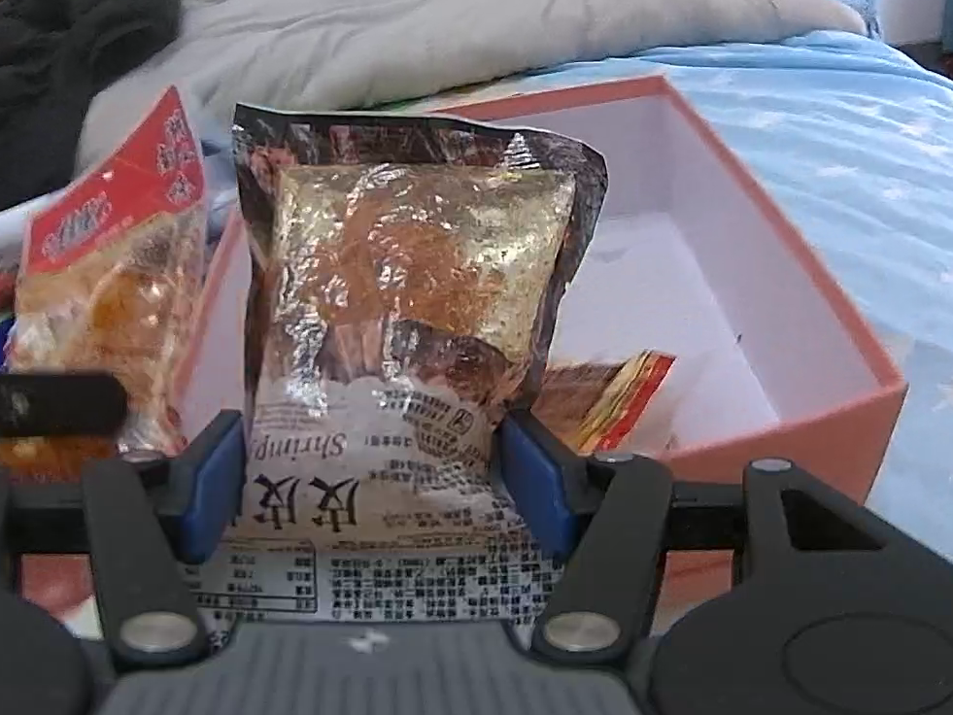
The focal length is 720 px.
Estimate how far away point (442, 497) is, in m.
0.114
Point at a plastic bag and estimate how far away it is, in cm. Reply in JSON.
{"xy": [417, 250], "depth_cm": 14.0}
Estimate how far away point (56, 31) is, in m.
0.939
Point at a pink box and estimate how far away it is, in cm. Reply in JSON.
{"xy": [697, 271], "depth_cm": 47.4}
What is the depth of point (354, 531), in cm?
11.3
